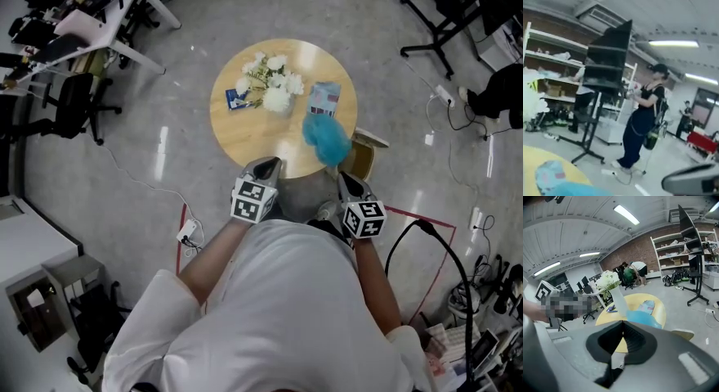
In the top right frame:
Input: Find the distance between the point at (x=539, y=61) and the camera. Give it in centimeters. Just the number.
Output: 285.8
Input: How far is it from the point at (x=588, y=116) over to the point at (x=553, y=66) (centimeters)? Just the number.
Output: 200.5
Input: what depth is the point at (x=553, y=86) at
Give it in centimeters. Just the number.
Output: 266.6
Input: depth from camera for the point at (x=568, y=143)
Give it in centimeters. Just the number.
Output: 209.6
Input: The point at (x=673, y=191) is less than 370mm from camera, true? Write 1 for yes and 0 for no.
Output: 1
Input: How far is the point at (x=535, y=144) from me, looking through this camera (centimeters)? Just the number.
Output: 161.5
